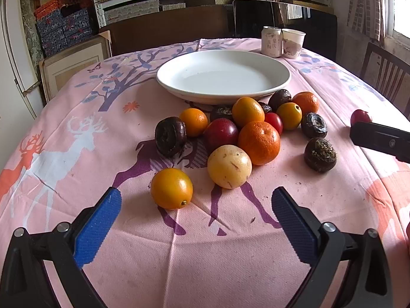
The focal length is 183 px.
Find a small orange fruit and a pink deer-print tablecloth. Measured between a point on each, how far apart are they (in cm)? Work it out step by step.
Small orange fruit: pixel (171, 188), depth ≈ 14.3 cm
Pink deer-print tablecloth: pixel (58, 133), depth ≈ 26.3 cm
Difference in the image plane ≈ 23.4 cm
Depth difference = 26.3 − 14.3 = 12.0 cm
Straight-line distance = √(difference in the image plane² + depth difference²) = √(23.4² + 12.0²) = 26.3 cm
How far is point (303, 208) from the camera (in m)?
0.08
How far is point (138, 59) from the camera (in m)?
0.53
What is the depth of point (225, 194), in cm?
16.7
